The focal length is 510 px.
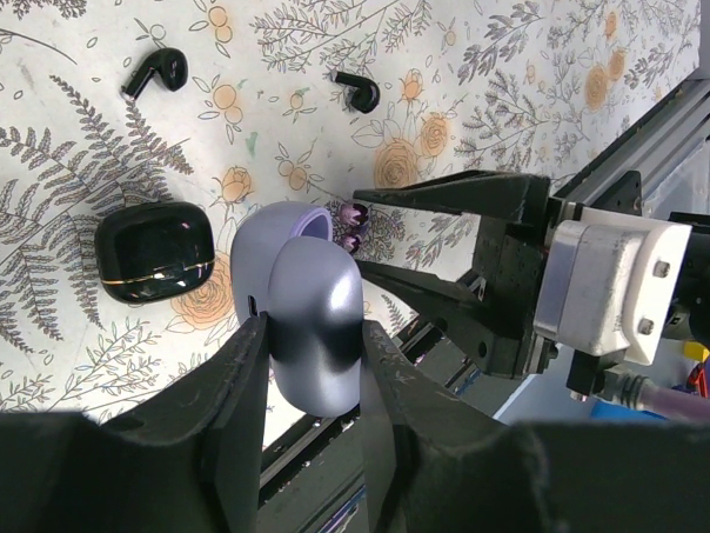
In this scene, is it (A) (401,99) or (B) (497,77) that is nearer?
(A) (401,99)

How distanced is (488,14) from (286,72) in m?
0.18

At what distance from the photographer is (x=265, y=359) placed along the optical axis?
0.12 meters

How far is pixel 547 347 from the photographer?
0.771 feet

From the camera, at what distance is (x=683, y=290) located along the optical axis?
23.5 cm

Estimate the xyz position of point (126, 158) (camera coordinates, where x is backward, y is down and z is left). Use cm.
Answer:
(-22.3, -4.9, 10.4)

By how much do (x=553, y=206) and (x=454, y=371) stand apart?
22.4 cm

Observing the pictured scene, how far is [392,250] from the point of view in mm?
348

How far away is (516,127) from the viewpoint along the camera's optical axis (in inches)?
16.16

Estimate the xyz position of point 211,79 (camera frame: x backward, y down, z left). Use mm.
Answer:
(-241, -91, 70)

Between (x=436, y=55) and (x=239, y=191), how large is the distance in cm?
16.9

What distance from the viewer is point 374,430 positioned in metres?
0.09

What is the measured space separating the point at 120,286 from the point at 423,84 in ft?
0.75

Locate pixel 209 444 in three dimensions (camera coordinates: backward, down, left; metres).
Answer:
(-0.062, 0.022, 0.018)

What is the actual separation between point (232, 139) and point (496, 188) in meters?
0.13

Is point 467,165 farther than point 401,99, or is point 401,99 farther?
point 467,165

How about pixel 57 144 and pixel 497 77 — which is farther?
pixel 497 77

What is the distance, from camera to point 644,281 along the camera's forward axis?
6.59 inches

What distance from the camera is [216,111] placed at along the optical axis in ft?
0.81

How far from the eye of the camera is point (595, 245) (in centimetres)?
17.8

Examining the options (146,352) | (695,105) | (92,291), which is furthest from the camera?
(695,105)

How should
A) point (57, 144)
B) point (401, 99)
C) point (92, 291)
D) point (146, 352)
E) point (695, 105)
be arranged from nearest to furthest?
point (57, 144) < point (92, 291) < point (146, 352) < point (401, 99) < point (695, 105)

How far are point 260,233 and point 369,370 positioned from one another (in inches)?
2.55
